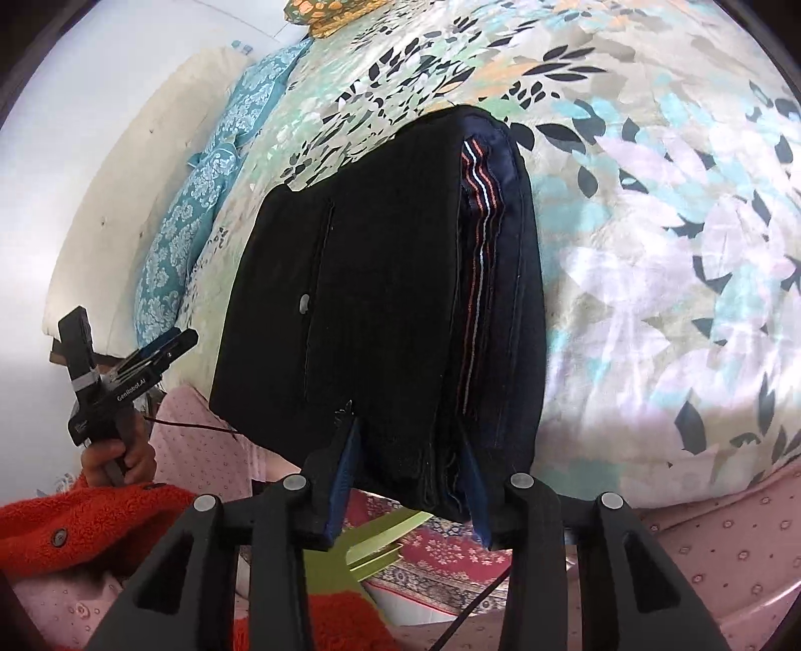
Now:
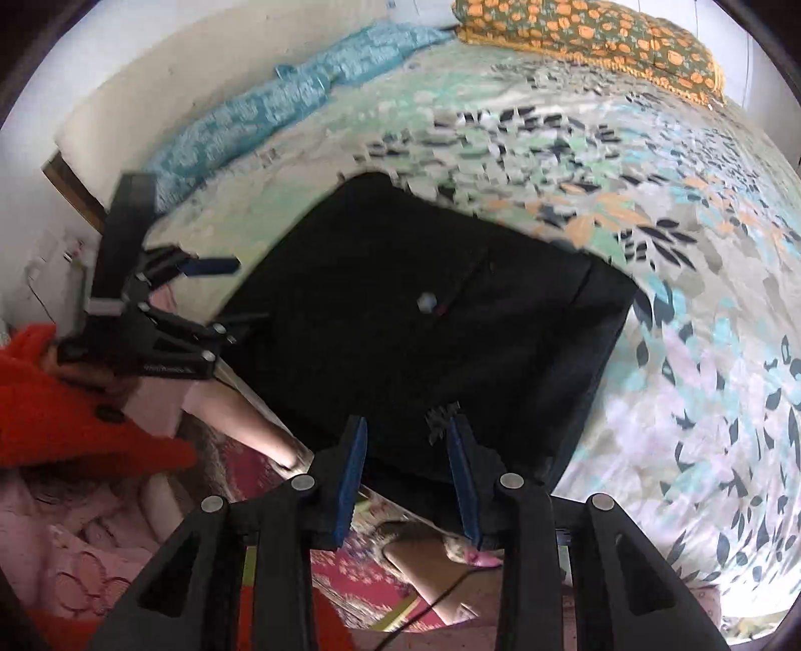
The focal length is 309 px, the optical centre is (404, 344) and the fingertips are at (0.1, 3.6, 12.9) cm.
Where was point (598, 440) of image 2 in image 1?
[575, 312]
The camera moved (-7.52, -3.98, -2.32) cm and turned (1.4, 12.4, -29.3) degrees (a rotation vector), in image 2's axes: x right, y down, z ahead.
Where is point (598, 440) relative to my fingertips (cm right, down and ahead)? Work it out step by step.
In image 1: (575, 312)
Lens distortion: too large to triangulate
Depth by eye ≈ 15.8 cm
Right of the camera ≈ 12.1 cm
Down from the camera ≈ 6.0 cm
From the fingertips = (right, down, depth) - fingertips = (12.1, 6.0, 15.8) - (0.1, 3.6, 12.9) = (12.0, 2.4, 2.9) cm
Between the fingers? no
